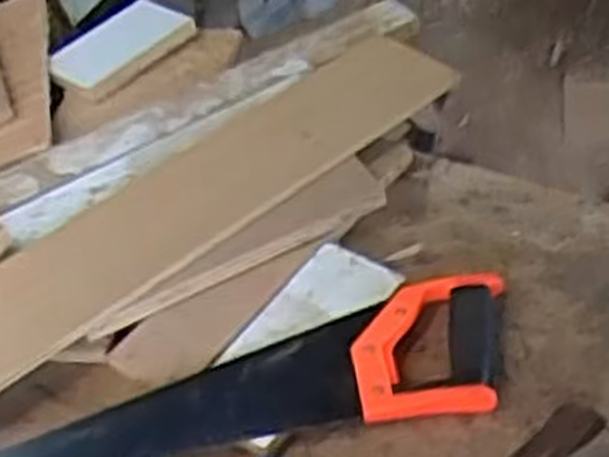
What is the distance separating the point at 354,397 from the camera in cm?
79.6

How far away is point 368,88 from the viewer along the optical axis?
102.0 cm

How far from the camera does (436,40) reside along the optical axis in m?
2.431

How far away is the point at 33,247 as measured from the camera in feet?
3.025

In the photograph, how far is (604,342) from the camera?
31.66 inches

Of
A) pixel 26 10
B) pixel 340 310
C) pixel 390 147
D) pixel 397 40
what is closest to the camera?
pixel 340 310

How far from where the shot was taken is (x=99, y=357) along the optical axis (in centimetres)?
86.8

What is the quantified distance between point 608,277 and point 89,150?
515 mm

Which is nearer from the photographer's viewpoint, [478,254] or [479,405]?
[479,405]

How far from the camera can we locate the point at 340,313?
84.8cm

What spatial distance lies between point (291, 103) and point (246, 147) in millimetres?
92

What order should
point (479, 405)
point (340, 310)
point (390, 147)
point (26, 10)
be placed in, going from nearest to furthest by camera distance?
point (479, 405), point (340, 310), point (390, 147), point (26, 10)

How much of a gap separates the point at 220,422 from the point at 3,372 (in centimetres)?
19.9

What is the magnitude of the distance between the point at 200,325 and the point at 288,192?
0.143 m

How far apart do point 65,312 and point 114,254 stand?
0.063m

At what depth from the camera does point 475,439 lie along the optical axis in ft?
2.501

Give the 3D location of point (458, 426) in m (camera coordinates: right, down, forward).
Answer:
(0.116, 0.148, 0.771)

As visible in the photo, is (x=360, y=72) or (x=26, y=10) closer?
(x=360, y=72)

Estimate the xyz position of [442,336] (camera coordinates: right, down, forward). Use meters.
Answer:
(0.112, 0.088, 0.830)

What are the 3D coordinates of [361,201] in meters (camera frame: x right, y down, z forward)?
(0.053, -0.025, 0.953)

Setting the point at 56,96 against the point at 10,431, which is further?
the point at 56,96

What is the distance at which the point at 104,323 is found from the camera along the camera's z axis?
86.0 centimetres

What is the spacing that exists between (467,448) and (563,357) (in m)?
0.111
